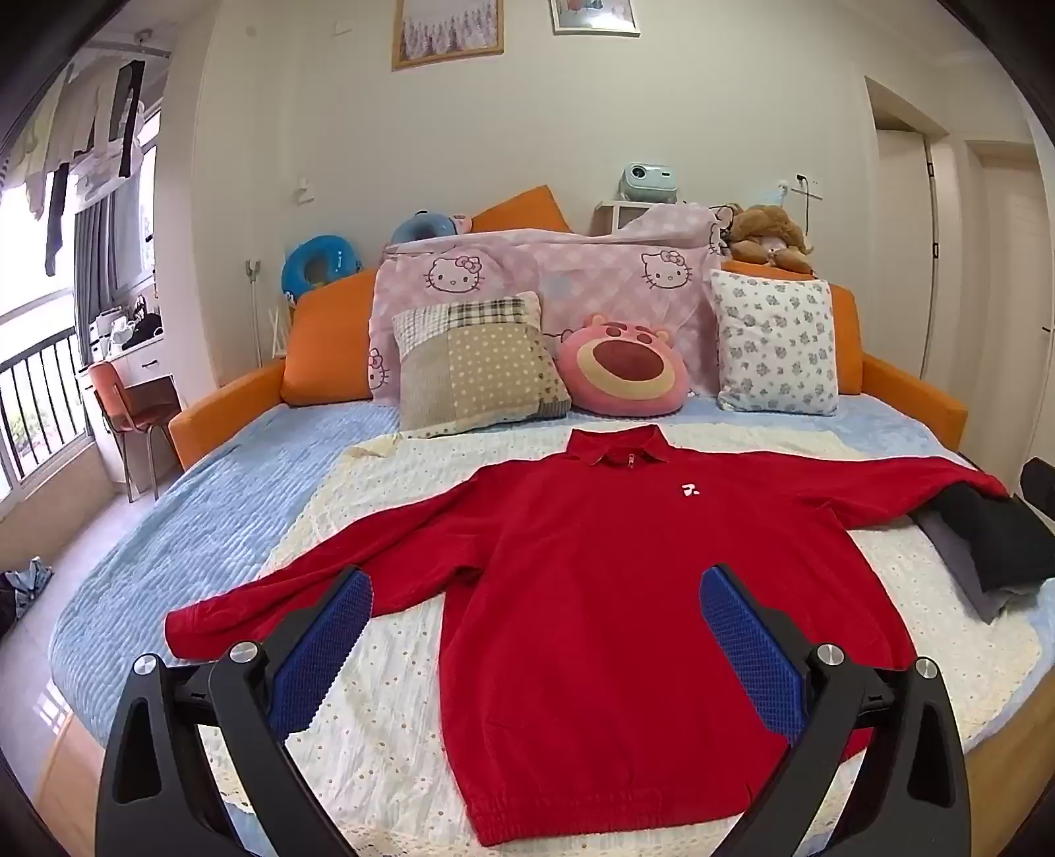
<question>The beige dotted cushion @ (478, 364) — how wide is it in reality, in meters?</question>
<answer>0.36 meters.</answer>
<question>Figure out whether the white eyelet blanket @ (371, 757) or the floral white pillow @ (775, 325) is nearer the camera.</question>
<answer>The white eyelet blanket.</answer>
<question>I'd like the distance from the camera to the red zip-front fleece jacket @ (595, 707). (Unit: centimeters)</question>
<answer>32 centimeters.</answer>
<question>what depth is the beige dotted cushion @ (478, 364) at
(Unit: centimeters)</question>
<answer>90 centimeters.</answer>
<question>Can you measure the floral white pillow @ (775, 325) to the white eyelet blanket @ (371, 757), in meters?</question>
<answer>1.21 meters.</answer>
